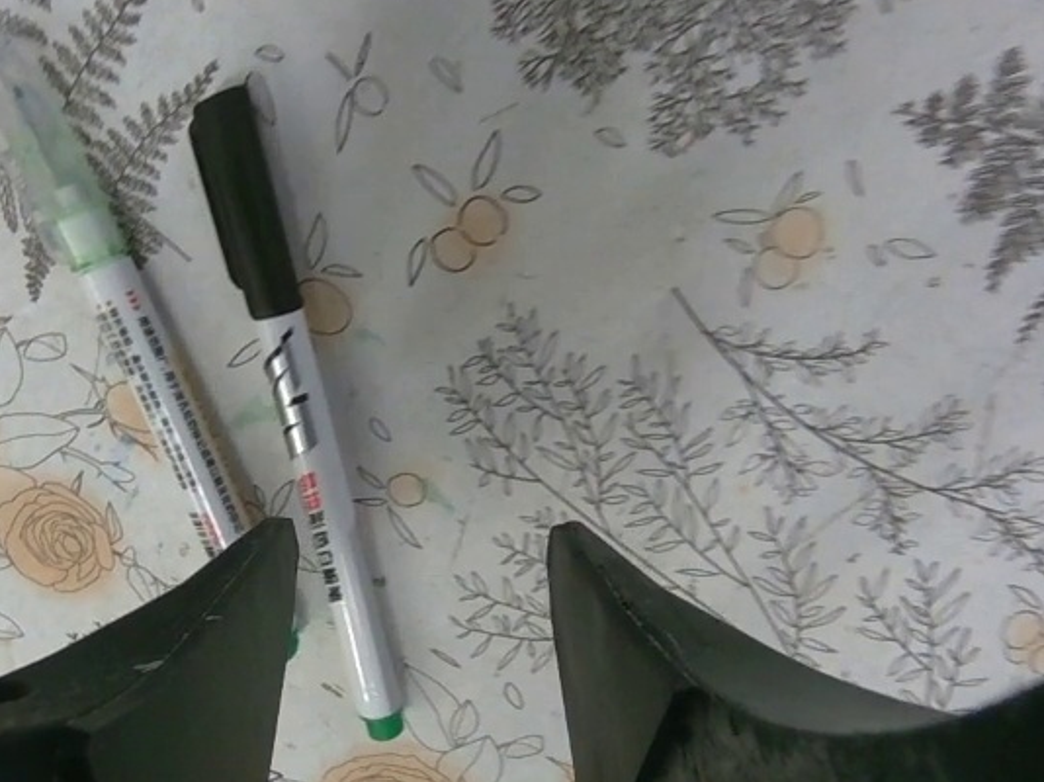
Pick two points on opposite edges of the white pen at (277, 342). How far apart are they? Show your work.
Actual span ~ 14.0 cm
Edges: (214, 97), (381, 740)
Apparent span = sqrt((381 - 214)**2 + (740 - 97)**2) = 664 px
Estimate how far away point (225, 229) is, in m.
0.161
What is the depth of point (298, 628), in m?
0.196
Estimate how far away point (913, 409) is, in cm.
17.2
